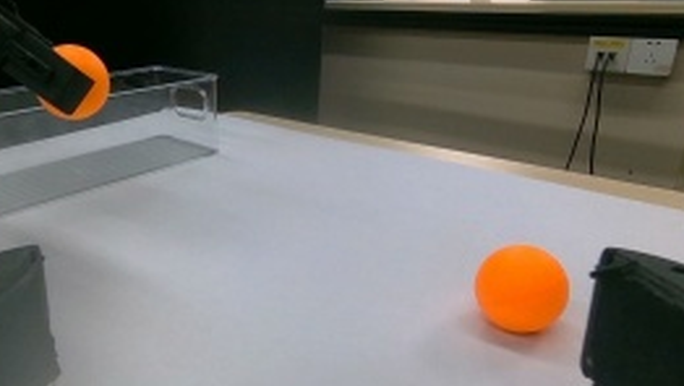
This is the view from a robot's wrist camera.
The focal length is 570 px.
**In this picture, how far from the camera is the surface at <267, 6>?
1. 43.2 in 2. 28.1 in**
1. 43.2 in

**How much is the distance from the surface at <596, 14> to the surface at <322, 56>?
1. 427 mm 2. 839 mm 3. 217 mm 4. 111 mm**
2. 839 mm

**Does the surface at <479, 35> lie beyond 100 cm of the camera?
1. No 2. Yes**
2. Yes

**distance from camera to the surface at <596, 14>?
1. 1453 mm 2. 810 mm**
1. 1453 mm

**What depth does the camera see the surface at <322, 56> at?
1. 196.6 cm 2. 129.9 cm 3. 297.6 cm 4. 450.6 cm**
1. 196.6 cm

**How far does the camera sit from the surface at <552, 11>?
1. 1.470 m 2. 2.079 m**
1. 1.470 m

